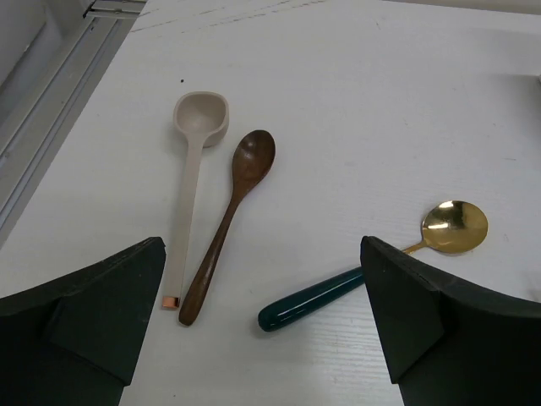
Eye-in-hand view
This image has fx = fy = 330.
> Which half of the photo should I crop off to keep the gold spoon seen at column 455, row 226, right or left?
Left.
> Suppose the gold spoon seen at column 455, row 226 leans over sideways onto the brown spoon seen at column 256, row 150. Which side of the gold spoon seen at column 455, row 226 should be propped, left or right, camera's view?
Left.
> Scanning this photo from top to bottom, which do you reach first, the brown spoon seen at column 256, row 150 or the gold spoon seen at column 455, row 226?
The brown spoon.
